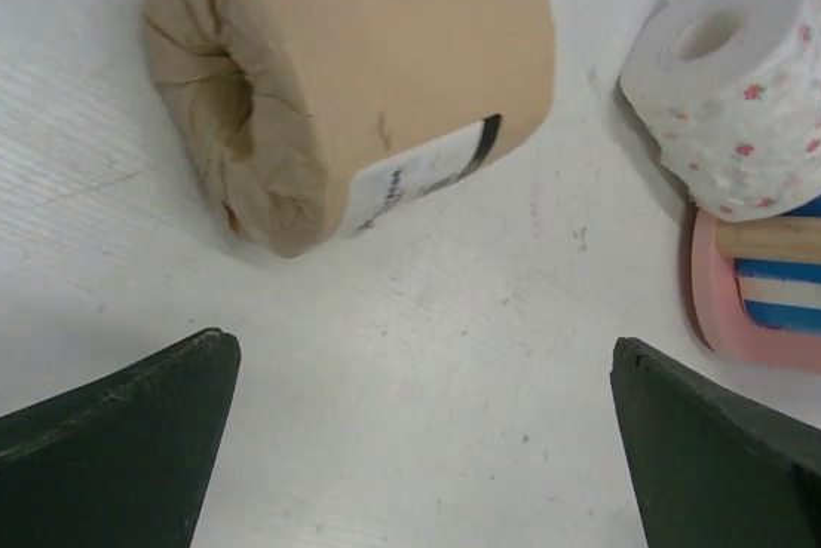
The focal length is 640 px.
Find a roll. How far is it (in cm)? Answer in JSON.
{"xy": [348, 28], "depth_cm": 18.0}
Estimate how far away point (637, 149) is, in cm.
43.5
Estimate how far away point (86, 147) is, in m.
0.22
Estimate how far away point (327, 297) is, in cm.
29.1
